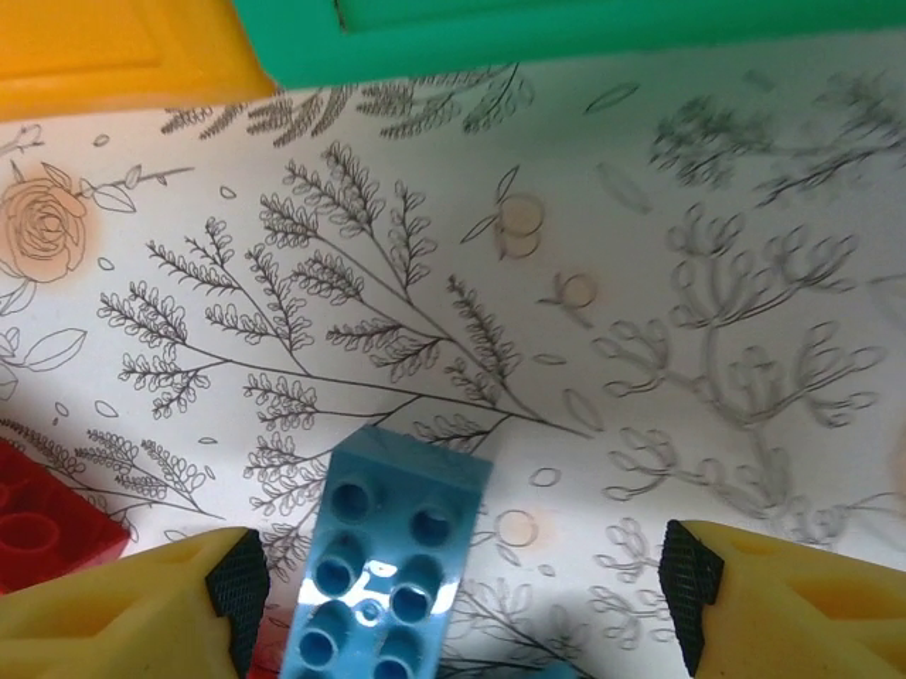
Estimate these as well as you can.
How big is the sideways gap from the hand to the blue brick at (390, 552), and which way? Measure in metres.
0.014 m to the left.
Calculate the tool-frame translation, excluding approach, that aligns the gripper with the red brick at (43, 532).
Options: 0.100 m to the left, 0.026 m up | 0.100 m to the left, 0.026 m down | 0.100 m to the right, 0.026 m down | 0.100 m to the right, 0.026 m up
0.100 m to the left, 0.026 m down
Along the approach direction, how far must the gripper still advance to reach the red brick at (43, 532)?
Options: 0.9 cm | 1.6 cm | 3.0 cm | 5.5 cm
3.0 cm
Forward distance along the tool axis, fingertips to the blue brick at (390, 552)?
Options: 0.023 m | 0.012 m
0.012 m
